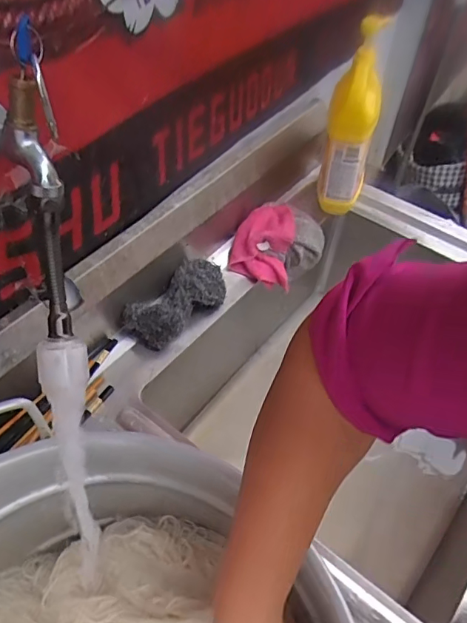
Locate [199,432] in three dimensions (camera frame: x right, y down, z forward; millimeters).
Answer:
(-60, 213, 870)

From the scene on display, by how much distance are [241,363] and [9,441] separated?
442 millimetres

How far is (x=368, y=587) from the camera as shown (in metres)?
0.50

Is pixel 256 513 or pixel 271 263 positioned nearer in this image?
pixel 256 513

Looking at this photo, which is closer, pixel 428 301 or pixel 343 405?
pixel 428 301

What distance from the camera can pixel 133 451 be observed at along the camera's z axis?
1.562 ft

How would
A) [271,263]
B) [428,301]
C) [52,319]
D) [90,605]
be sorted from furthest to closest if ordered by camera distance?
1. [271,263]
2. [90,605]
3. [52,319]
4. [428,301]

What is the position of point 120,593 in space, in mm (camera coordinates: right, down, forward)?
(-117, 292, 499)

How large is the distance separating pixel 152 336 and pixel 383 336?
42.2cm

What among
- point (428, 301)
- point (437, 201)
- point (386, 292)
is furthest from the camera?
point (437, 201)

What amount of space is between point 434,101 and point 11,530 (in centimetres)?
233.5

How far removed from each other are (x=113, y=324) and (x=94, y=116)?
11.72 inches

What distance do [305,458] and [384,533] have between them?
537 millimetres

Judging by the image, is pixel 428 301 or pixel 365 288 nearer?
pixel 428 301

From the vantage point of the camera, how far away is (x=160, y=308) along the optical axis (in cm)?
64.8

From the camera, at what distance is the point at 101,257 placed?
1.988ft

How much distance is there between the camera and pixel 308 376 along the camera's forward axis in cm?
33.7

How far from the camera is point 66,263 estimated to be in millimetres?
582

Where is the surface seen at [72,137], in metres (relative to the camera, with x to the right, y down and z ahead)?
(-0.160, -0.171, 0.500)

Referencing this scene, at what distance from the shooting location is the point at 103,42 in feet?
1.57

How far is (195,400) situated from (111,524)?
1.090ft

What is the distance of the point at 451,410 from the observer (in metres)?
0.24

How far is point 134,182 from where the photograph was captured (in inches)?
24.83
